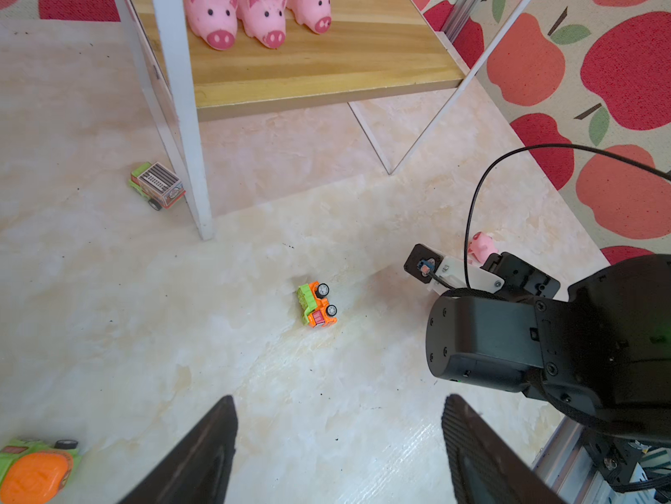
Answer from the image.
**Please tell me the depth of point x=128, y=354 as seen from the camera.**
about 9.9 in

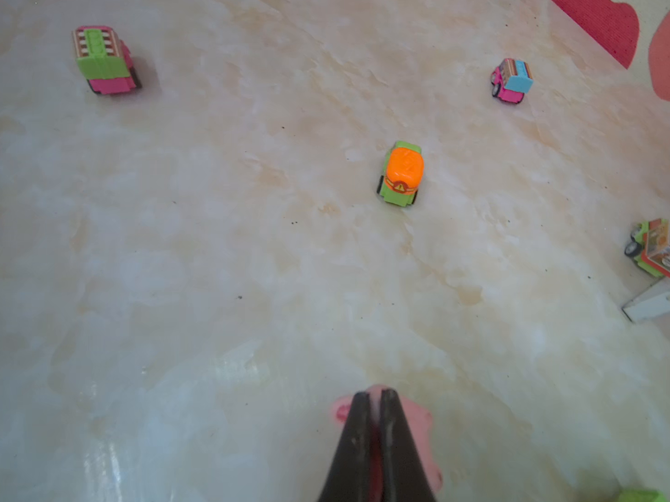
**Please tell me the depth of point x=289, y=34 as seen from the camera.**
about 12.1 in

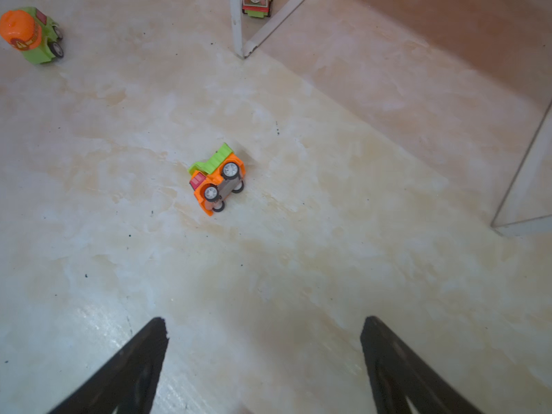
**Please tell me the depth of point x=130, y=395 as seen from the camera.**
about 2.9 in

